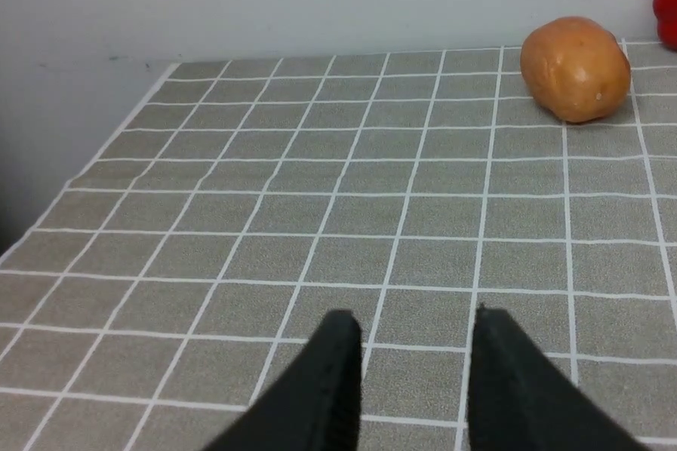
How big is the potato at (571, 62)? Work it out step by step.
True span ≈ 7.3 cm
Edge pixels: (551, 22), (599, 117)
Span in pixels = √((599 − 551)² + (117 − 22)²) = 106 px
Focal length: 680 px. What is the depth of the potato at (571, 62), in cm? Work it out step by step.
Distance from the camera = focal length × true span ÷ span in pixels = 680 × 7.3 ÷ 106 = 46.8 cm
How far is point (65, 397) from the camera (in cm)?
31.9
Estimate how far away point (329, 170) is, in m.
0.449
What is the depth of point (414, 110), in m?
0.500
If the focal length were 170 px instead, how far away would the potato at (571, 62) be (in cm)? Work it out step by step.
Distance from the camera = focal length × true span ÷ span in pixels = 170 × 7.3 ÷ 106 = 11.7 cm
